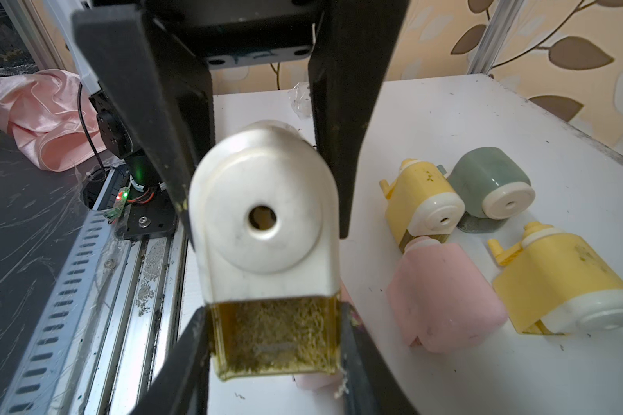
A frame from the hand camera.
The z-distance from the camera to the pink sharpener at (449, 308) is 7.7 inches.
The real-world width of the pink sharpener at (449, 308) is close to 3.3 inches.
